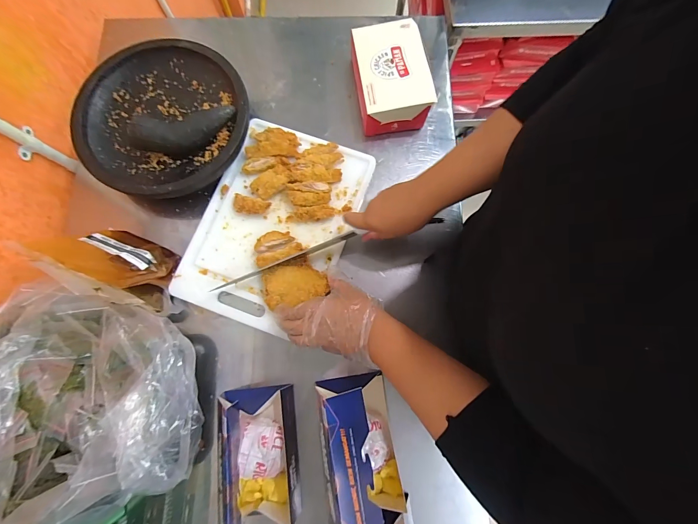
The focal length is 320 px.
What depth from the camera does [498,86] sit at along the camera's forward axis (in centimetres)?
90.8

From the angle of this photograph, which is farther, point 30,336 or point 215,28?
point 215,28

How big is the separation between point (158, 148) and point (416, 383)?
52.9 centimetres

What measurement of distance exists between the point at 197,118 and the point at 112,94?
7.46 inches

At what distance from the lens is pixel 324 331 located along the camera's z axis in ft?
1.441

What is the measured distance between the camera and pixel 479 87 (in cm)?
89.5

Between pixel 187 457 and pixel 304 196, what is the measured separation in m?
0.397

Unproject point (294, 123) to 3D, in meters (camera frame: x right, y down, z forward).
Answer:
(-0.101, -0.257, 0.604)

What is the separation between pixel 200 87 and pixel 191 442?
0.578m

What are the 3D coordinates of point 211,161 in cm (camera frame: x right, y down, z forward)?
(-23.5, -17.1, 55.4)

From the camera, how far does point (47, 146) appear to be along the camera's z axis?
0.580 metres

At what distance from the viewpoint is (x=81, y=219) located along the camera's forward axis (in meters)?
0.657

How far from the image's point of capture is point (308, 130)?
1.973ft

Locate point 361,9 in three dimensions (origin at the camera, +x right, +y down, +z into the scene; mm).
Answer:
(69, -1434, 1846)

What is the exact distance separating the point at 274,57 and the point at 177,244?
0.478 metres

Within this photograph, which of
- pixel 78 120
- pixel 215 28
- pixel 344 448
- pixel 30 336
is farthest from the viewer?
pixel 215 28

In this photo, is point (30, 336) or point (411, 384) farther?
point (30, 336)

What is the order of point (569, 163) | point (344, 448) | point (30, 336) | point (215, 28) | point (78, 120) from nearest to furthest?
point (569, 163)
point (344, 448)
point (30, 336)
point (78, 120)
point (215, 28)

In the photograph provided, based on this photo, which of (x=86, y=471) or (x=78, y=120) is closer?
(x=86, y=471)

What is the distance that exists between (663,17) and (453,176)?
0.212 m

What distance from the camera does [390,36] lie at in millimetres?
561

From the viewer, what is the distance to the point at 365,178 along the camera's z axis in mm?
572

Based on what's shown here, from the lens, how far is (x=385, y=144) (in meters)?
0.598
